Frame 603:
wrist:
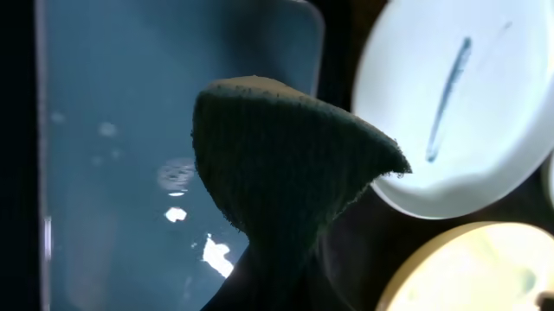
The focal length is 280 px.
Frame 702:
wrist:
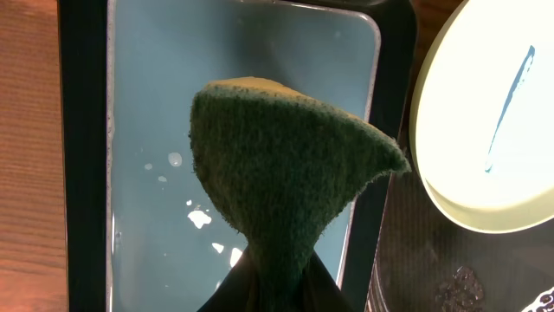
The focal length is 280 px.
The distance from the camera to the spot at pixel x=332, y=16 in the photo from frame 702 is 0.183 m.
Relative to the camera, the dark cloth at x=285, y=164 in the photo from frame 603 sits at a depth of 0.070 m.
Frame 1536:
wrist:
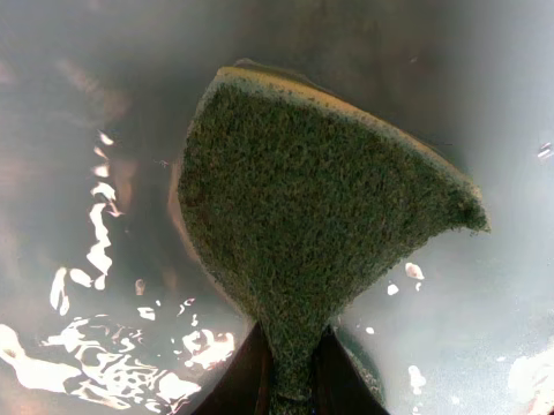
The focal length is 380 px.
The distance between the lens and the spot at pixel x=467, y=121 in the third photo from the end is 0.209 m.
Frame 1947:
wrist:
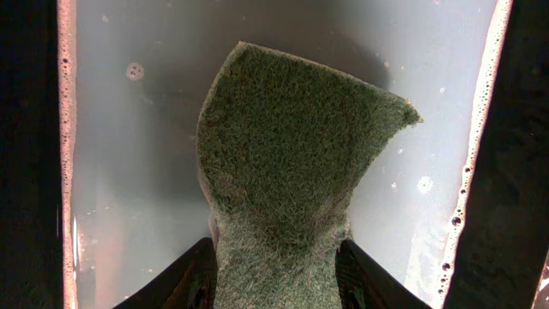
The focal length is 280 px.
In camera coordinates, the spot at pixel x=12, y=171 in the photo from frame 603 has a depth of 0.177 m.
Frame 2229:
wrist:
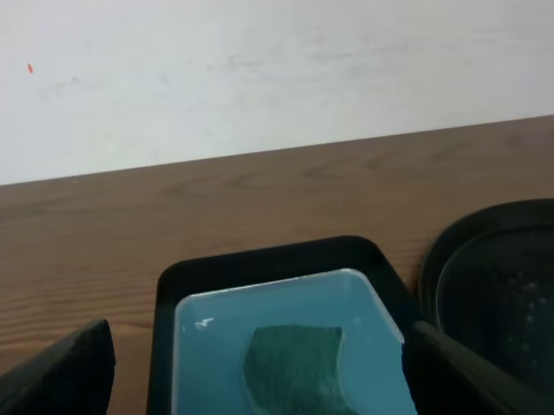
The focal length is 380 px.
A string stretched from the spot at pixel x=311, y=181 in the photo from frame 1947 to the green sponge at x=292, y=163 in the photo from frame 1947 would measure 0.009 m.
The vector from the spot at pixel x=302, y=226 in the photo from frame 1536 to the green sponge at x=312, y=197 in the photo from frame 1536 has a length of 0.006 m.
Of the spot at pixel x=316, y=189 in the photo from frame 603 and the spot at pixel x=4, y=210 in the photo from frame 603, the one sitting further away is the spot at pixel x=4, y=210 in the photo from frame 603.
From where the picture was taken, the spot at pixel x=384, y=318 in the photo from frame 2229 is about 0.298 m away.
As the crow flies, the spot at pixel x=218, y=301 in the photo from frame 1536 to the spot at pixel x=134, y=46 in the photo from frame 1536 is 0.061 m.
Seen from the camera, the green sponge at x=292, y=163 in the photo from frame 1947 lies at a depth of 0.092 m.
